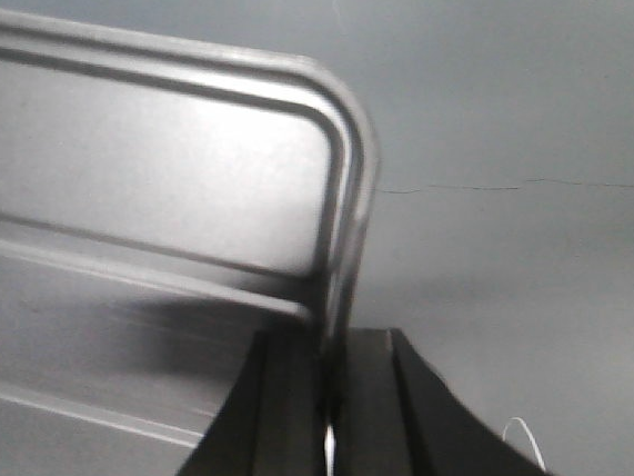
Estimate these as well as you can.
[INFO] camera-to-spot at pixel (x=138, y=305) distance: 0.13 meters
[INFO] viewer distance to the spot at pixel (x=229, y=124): 0.12 meters
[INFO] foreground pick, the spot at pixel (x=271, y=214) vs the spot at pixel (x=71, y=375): The spot at pixel (x=271, y=214)
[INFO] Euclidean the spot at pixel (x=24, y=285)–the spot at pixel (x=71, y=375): 0.03 meters
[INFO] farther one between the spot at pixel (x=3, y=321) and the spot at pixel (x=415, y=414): The spot at pixel (x=3, y=321)
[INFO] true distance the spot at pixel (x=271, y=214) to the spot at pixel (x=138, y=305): 0.04 meters
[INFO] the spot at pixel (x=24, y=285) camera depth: 0.14 meters
